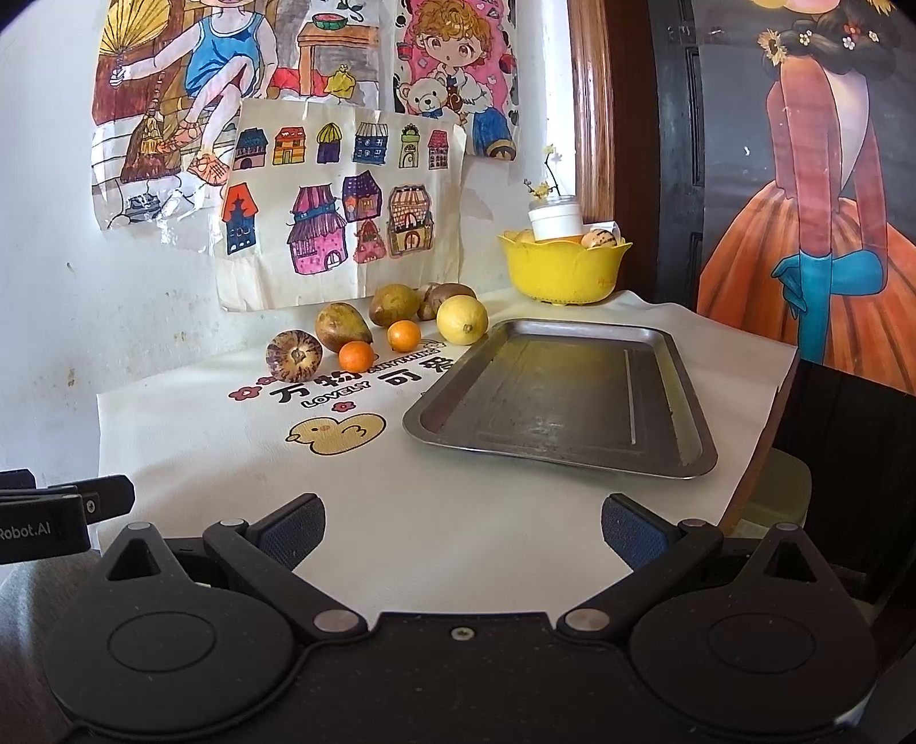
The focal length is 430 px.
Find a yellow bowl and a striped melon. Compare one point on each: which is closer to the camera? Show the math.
Yellow bowl: pixel (564, 269), depth: about 56.9 cm
Striped melon: pixel (293, 355), depth: about 35.7 cm
Depths: 35.7 < 56.9
Closer: striped melon
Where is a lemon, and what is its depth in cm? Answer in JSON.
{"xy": [462, 319], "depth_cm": 43.5}
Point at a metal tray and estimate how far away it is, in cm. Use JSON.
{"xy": [564, 395], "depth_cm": 34.0}
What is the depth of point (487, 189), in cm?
64.2
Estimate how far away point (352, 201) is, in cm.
48.8
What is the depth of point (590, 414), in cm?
30.9
